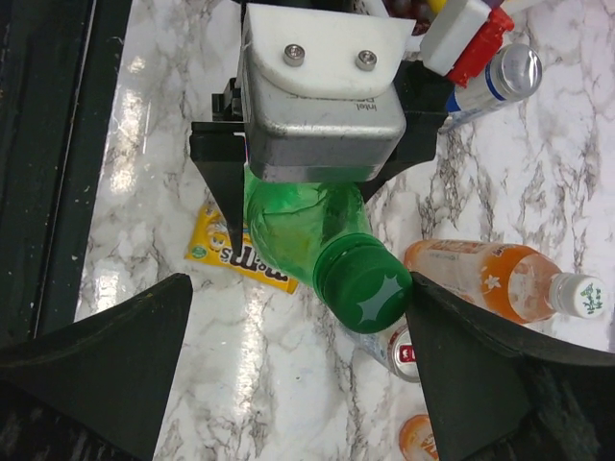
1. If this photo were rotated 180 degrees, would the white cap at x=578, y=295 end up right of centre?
no
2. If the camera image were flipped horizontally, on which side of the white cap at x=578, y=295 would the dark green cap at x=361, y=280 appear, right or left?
right
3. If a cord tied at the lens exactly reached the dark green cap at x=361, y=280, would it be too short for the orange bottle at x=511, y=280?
yes
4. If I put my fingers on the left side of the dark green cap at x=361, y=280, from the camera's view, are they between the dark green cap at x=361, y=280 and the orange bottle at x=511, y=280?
no
